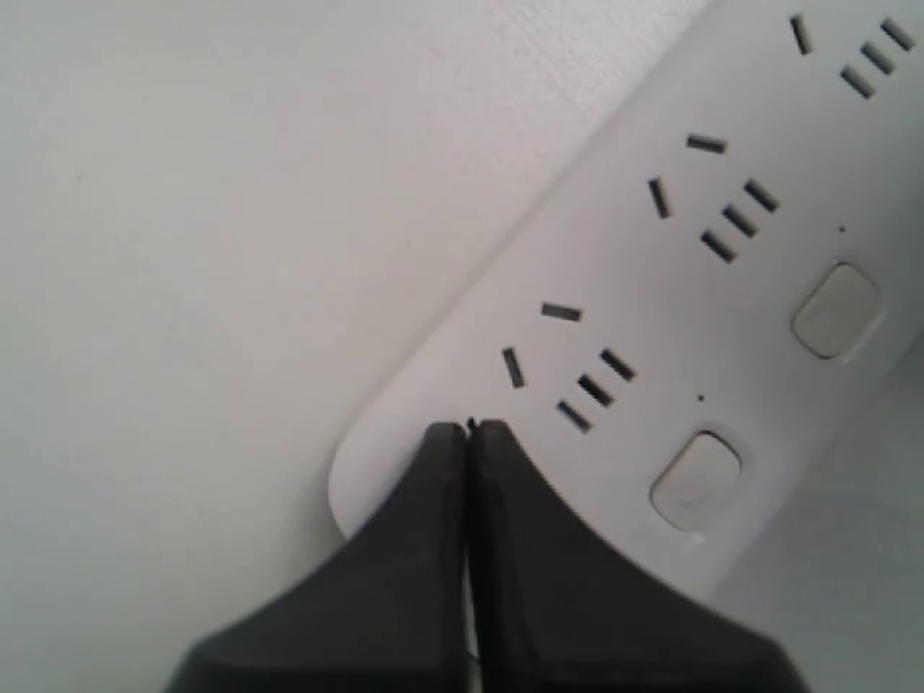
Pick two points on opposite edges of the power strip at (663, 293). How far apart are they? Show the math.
Actual size ≈ 7.0 cm
Endpoints: (546, 195), (835, 437)
Size in the image = sqrt((835 - 546)^2 + (437 - 195)^2) = 377 px
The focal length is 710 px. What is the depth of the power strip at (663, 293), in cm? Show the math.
Depth = focal length * actual size / size in the image = 710 * 7.0 / 377 = 13.2 cm
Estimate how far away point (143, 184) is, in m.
0.15
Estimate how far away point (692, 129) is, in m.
0.13
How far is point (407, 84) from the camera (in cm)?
15.4
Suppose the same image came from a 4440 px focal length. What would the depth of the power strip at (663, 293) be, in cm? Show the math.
Depth = focal length * actual size / size in the image = 4440 * 7.0 / 377 = 82.4 cm
